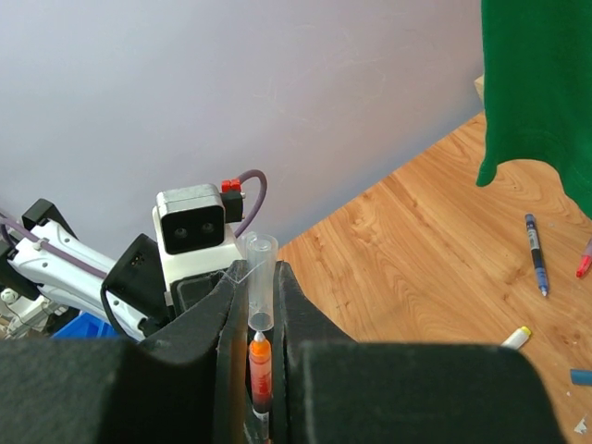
How much distance separates the camera from pixel [469, 115]?
Answer:
29.5 in
which is deeper pixel [275, 204] or pixel [210, 272]
Answer:
Pixel [275, 204]
Please give distance of pixel [8, 162] from pixel [110, 173].
Answer:
6.2 in
please estimate depth for pixel [110, 173]
Answer:
26.5 in
Compare pixel [8, 162] with pixel [106, 229]: which one is closer to the camera?
Answer:
Pixel [8, 162]
